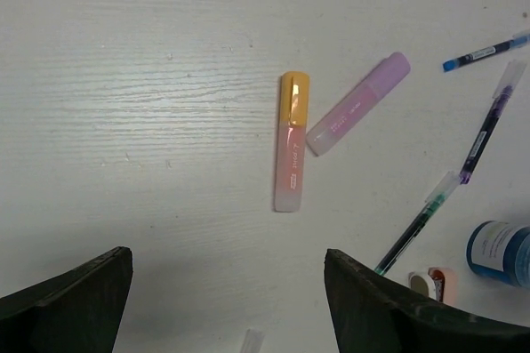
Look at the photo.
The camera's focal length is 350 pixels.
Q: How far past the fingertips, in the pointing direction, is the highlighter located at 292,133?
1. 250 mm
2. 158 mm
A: 2
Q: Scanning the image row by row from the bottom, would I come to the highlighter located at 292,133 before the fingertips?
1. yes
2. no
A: 2
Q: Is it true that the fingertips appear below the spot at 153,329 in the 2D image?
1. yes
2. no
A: 2
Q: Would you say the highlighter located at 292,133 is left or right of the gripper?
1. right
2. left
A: 1
